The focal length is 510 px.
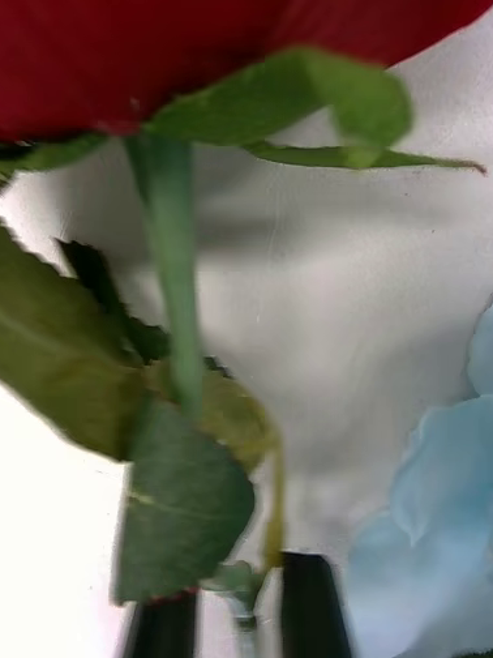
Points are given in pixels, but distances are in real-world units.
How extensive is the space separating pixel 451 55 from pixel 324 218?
34mm

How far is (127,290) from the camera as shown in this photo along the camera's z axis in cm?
9.9

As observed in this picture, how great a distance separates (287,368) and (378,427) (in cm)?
2.3

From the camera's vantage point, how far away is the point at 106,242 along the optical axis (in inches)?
3.76

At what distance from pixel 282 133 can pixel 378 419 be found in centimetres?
6.0

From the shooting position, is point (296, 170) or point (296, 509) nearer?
point (296, 170)

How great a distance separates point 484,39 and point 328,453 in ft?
0.269

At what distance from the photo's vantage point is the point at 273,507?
0.113m

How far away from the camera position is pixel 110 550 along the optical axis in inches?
4.72

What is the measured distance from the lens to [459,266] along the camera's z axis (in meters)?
0.095

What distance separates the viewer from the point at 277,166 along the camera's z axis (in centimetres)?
9.0

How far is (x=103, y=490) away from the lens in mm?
114

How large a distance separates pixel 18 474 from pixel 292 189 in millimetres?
85

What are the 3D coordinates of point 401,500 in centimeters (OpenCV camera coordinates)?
(3.3, 3.7, 11.1)

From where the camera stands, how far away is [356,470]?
111 mm

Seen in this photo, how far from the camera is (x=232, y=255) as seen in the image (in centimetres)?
9.5

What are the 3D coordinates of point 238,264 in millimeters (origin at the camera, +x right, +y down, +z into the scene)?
(-2, -12, 96)

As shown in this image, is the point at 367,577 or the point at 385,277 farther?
the point at 367,577

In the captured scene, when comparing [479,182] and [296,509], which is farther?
[296,509]

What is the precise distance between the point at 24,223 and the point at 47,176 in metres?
0.010

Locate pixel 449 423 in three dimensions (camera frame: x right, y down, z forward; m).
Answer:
(0.041, 0.019, 0.104)
